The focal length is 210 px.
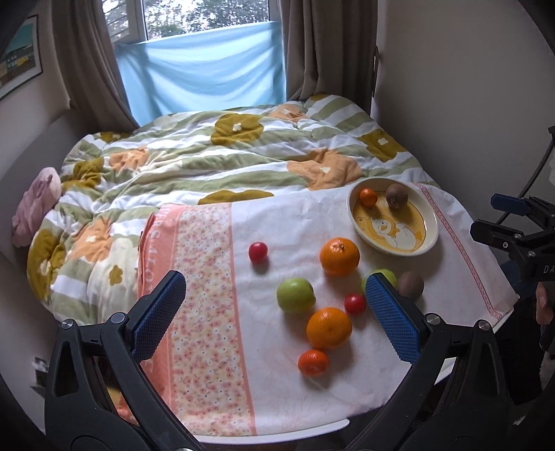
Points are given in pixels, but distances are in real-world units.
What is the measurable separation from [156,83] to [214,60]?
1.447 ft

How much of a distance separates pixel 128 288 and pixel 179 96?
4.270ft

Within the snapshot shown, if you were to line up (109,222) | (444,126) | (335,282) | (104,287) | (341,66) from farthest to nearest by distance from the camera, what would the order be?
(341,66) → (444,126) → (109,222) → (104,287) → (335,282)

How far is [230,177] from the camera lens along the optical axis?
2.501 ft

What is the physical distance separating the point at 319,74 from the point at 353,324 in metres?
1.22

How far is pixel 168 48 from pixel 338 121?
1208 mm

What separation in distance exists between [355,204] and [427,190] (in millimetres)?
224

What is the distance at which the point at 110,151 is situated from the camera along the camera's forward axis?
87.2 centimetres

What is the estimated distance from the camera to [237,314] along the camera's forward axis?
0.915ft

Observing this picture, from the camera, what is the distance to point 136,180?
30.20 inches

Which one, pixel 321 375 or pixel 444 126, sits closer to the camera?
pixel 321 375

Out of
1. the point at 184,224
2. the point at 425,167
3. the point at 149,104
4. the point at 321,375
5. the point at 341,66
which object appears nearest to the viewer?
the point at 321,375

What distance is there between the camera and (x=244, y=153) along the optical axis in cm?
84.0

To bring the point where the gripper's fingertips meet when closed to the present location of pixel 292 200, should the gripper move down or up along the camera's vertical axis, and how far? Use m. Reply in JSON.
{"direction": "up", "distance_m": 0.058}

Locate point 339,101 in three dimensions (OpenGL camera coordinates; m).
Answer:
(0.348, 0.617, -1.038)

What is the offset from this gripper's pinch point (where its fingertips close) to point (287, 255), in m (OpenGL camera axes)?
(0.018, -0.036, -0.216)

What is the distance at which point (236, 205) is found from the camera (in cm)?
43.0

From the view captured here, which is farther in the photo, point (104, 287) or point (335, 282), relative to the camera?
point (104, 287)

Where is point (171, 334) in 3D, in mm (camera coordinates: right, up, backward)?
(-156, -182, -252)

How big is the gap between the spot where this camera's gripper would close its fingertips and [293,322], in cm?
18.5

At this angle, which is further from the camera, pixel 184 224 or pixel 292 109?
pixel 292 109

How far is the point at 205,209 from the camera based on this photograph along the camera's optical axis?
1.397 ft

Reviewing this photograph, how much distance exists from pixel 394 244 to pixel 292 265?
189mm

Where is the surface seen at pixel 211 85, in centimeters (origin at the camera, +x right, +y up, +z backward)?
(-45.1, 87.0, -123.8)

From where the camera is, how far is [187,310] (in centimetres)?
28.0

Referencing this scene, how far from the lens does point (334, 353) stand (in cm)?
23.4

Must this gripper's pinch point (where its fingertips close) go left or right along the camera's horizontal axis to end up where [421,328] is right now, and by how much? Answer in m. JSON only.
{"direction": "right", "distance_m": 0.056}
